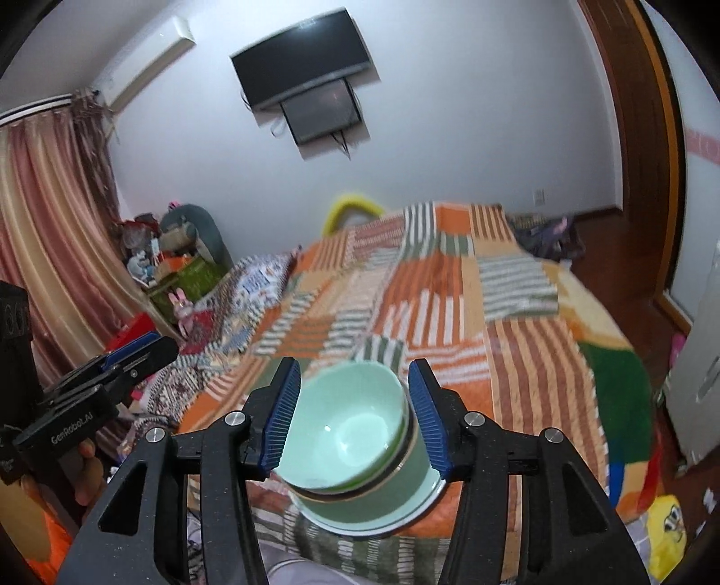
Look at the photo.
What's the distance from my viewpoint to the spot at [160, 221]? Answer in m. 1.660
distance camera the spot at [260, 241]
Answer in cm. 179.6
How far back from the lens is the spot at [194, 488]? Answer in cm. 29.5
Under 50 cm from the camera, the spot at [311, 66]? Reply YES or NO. NO
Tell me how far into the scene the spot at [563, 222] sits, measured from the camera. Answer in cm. 117.8
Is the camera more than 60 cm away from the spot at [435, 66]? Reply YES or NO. YES
